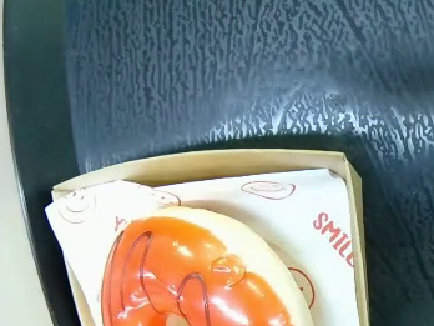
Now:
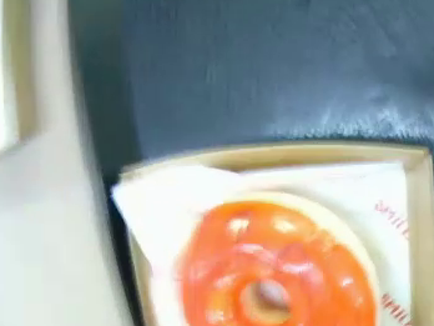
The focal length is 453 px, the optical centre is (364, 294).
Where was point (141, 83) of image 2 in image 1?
[80, 80]
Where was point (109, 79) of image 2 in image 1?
[46, 77]
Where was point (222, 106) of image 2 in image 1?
[167, 106]
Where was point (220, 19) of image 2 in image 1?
[166, 9]
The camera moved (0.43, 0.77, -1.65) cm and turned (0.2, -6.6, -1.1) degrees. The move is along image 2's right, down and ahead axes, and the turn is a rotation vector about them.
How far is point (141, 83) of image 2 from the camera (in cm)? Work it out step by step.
Match in image 1: (80, 80)
Lens distortion: too large to triangulate
Depth by eye ≈ 18.9 cm
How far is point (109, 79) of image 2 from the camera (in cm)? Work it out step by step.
Match in image 1: (46, 77)
Lens distortion: too large to triangulate
Depth by eye ≈ 18.3 cm
